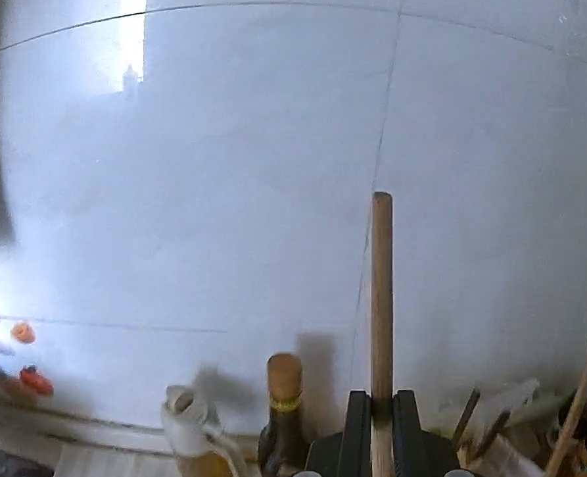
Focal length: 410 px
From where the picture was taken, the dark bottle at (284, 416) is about 0.36 m away.
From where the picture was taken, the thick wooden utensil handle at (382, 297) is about 0.13 m away.
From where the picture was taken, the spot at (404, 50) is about 0.25 m away.
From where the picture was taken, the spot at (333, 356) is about 0.40 m away.
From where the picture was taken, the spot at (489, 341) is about 0.38 m away.
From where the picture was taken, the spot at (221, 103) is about 0.28 m away.
